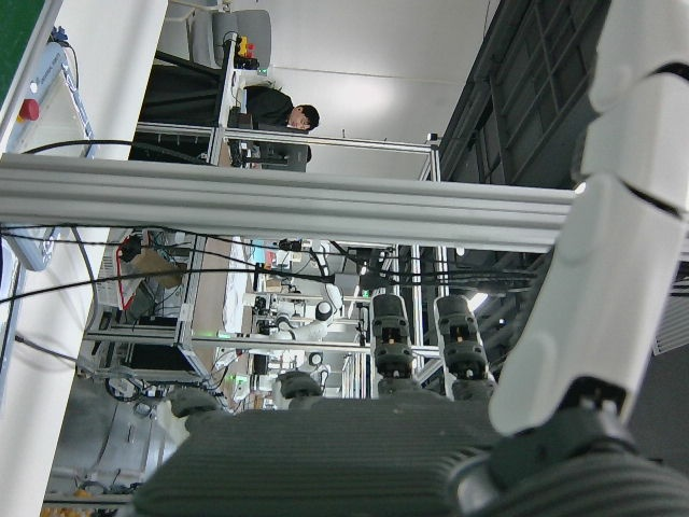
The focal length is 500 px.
range to point x=95, y=112:
1.086 metres.
point x=283, y=423 depth (from camera):
0.122 metres.
point x=116, y=119 compared to point x=615, y=355, nearer:
Point x=615, y=355.
true distance point x=451, y=226 to point x=283, y=423:
0.386 metres.
estimated depth of point x=451, y=226:
0.482 metres.
point x=656, y=501 distance from lens:
0.090 metres.
point x=95, y=112–point x=9, y=196 distance:
0.726 metres.
point x=9, y=196 z-depth:
0.454 metres.
